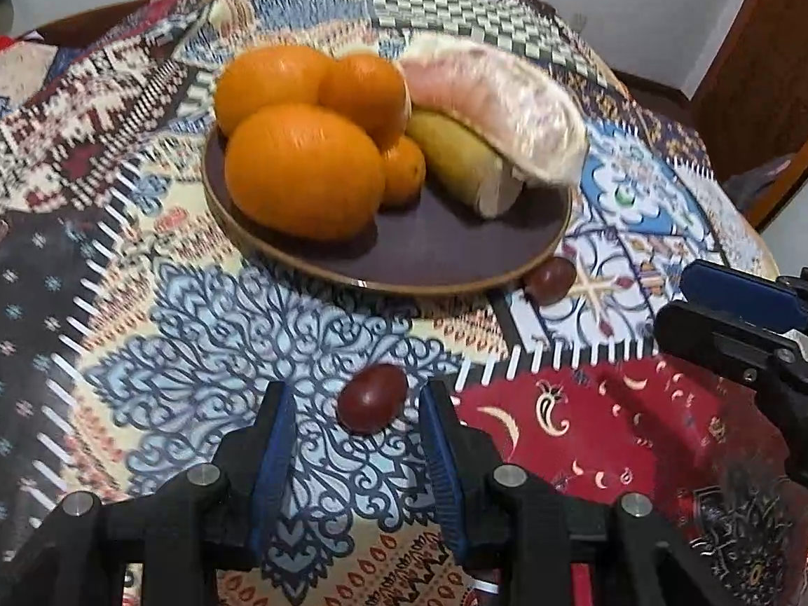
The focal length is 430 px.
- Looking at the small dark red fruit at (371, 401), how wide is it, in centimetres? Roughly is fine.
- 2 cm
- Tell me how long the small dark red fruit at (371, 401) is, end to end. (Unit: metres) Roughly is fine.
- 0.03 m
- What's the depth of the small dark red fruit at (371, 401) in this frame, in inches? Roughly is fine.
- 5 in
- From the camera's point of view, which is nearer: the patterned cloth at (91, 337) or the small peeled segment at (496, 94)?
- the patterned cloth
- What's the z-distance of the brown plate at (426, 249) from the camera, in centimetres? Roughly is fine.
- 19 cm
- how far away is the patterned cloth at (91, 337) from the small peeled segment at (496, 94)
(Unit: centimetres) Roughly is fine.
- 21 cm
